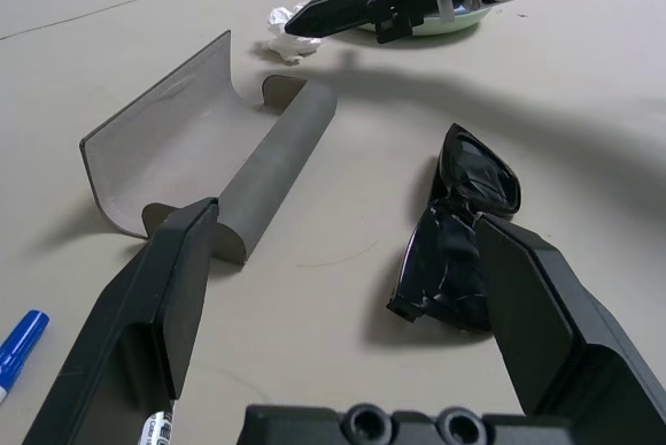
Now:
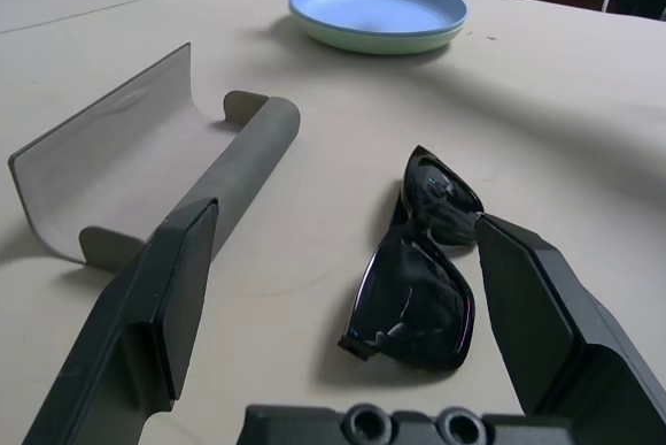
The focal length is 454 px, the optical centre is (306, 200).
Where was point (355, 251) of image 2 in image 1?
[398, 223]
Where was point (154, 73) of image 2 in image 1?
[200, 60]
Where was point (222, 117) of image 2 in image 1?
[261, 101]
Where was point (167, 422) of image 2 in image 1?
[233, 376]
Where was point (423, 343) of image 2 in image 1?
[465, 306]
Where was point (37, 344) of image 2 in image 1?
hidden
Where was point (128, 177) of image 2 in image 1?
[178, 159]
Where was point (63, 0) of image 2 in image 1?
out of view
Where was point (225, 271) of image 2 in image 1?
[275, 244]
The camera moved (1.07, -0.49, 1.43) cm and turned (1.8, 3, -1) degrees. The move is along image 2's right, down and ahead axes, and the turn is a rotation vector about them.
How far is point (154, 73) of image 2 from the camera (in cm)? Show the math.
In image 1: (200, 60)
Lens distortion: small
Without the rotation = (200, 60) rotated by (-1.8, -3, 1) degrees = (178, 72)
Disparity in x = 178 - 154 = 24 px
Pixels from centre = 178 - 306 = -128 px
Depth = (focal length · move right - pixels from centre · move ahead) / disparity = (454 · 1.07 - (-128) · 1.43) / 24 = (485.78 - (-183.04)) / 24 = 668.82 / 24 = 27.9 cm
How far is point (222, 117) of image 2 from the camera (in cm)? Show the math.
In image 1: (261, 101)
Lens distortion: small
Without the rotation = (261, 101) rotated by (-1.8, -3, 1) degrees = (239, 114)
Disparity in x = 239 - 222 = 17 px
Pixels from centre = 239 - 306 = -67 px
Depth = (focal length · move right - pixels from centre · move ahead) / disparity = (454 · 1.07 - (-67) · 1.43) / 17 = (485.78 - (-95.81)) / 17 = 581.59 / 17 = 34.2 cm
